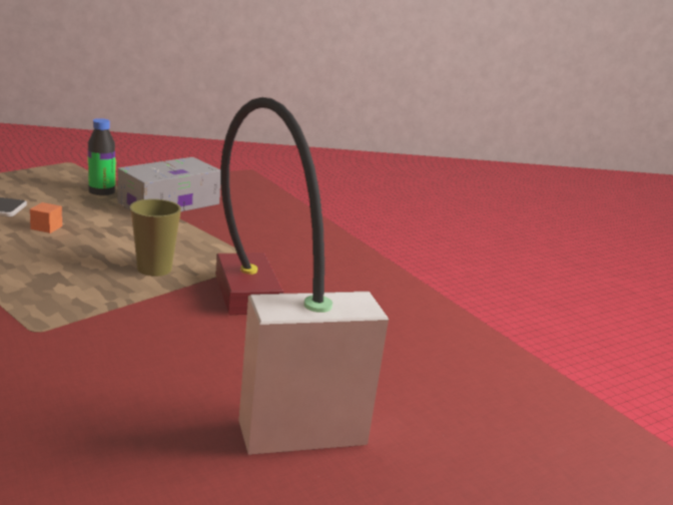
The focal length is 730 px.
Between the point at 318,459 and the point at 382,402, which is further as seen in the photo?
the point at 382,402

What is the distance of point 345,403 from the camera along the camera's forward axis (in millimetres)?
755

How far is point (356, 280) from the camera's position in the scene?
1.168 m

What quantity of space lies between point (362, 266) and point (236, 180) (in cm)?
45.0

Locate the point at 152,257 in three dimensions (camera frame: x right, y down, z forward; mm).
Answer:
(-273, 7, 1074)

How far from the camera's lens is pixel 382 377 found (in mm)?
917

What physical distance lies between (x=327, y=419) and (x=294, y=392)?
5.3 centimetres

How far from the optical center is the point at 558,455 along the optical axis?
81.8 cm

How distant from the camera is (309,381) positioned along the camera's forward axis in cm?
73.0

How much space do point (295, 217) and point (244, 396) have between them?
66.4 cm

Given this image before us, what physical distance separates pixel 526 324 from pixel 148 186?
5.754ft

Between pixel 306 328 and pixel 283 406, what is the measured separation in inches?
3.57

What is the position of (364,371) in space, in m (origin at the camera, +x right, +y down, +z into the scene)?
(0.028, 0.120, 0.745)

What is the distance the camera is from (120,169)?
4.315 feet

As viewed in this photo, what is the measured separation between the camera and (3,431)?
73.2cm

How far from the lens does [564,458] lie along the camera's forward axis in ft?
2.674

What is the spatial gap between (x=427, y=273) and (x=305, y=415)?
7.406 feet

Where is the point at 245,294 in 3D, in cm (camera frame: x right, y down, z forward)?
(-12.5, 5.7, 100.2)

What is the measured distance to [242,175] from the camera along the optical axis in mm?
1584
